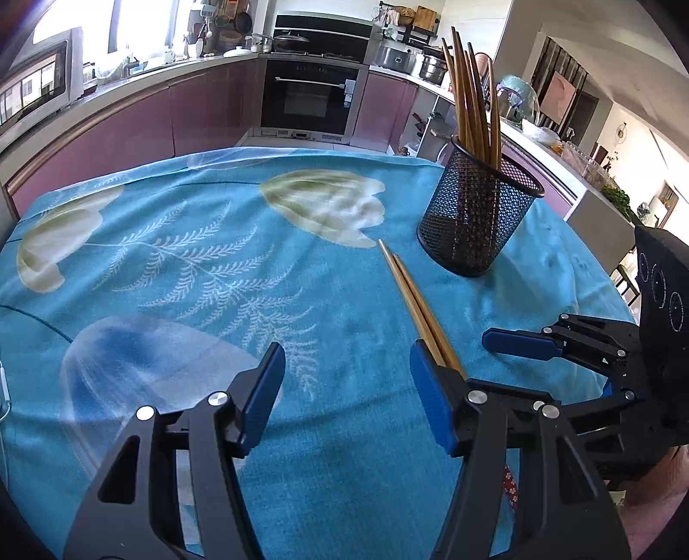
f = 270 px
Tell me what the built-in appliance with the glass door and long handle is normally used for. Baking and roasting food
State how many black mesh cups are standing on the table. One mesh cup
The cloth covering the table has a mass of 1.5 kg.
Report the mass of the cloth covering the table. The cloth covering the table has a mass of 1.5 kg.
The spot at 244,349 from the spot near 310,99, distance? In centimeters, please. Digits only. 232.3
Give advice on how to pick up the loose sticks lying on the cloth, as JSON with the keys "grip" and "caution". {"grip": "Pinch the sticks gently across their thin shafts near the middle", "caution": "Avoid snagging the cloth underneath or squeezing hard enough to snap them"}
